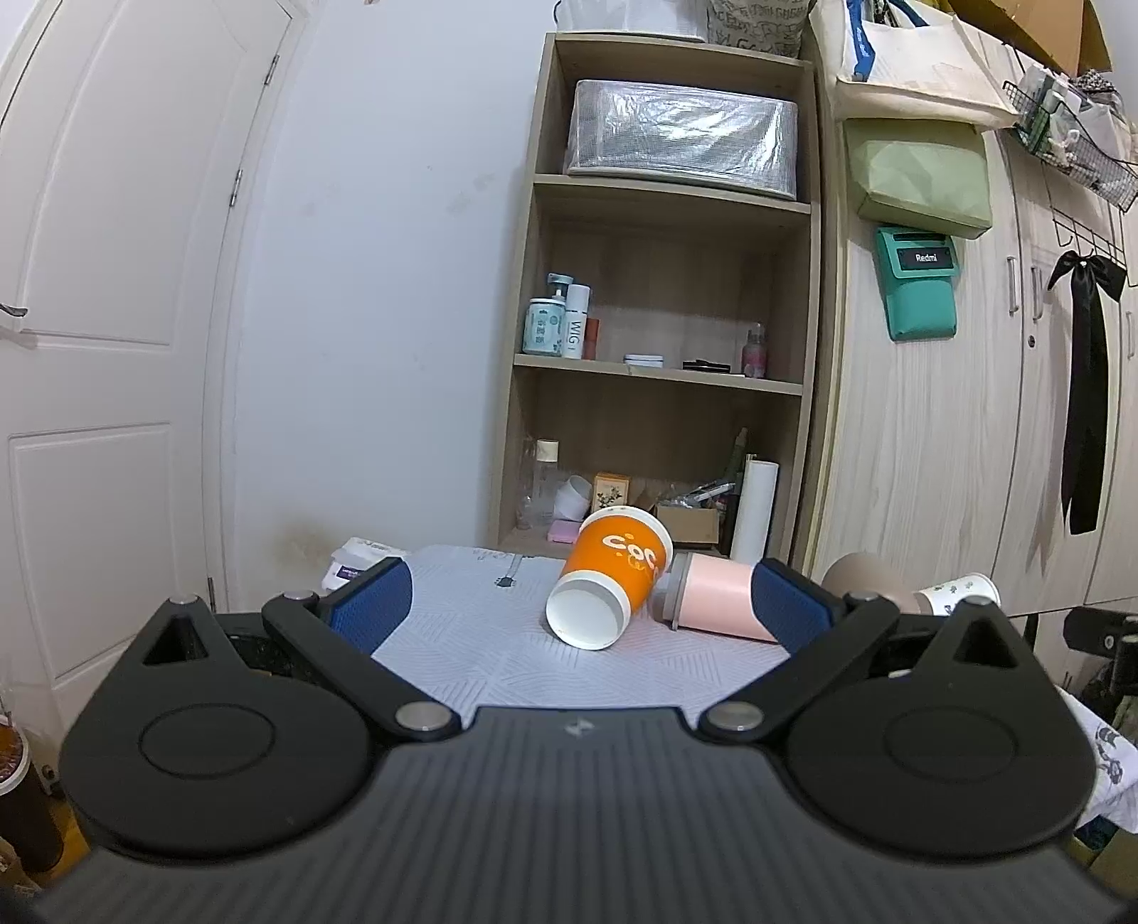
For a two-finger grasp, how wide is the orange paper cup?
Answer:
I'd say 7.0 cm.
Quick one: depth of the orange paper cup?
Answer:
The depth is 42.1 cm.
